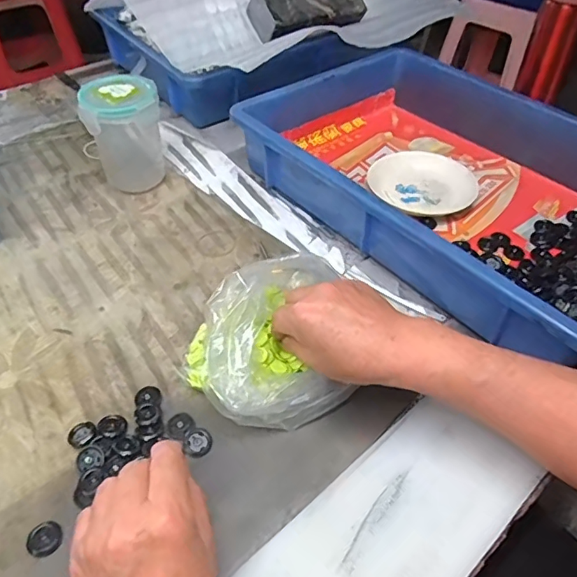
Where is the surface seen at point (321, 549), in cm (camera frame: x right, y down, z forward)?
(2.1, 16.0, 30.9)

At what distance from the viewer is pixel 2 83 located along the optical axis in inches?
60.18

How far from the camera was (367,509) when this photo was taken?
0.326 meters

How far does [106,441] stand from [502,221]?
43.9cm

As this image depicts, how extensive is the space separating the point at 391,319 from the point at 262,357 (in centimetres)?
11.5

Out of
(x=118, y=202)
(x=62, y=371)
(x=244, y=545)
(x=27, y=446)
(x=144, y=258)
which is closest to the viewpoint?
(x=244, y=545)

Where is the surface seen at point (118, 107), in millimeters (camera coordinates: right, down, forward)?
(-164, -174, 486)

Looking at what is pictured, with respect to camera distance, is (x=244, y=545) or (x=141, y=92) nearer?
(x=244, y=545)

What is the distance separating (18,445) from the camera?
35.9cm

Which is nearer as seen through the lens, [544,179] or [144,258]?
[144,258]

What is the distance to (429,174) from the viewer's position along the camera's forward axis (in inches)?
22.42

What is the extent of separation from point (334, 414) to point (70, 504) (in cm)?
19.1

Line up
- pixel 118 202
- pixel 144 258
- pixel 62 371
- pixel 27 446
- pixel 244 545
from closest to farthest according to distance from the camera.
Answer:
pixel 244 545 < pixel 27 446 < pixel 62 371 < pixel 144 258 < pixel 118 202

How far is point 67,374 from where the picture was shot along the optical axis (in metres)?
0.400

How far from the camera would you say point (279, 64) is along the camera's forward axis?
0.675m

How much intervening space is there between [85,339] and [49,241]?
0.138 meters

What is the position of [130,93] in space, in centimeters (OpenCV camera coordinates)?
(-15.7, -19.5, 50.2)

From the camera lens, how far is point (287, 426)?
1.219ft

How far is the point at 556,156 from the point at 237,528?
22.18 inches

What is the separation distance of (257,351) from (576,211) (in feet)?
1.269

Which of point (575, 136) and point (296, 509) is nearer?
point (296, 509)

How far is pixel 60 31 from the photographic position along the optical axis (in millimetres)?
1599

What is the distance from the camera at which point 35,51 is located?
1.854 metres
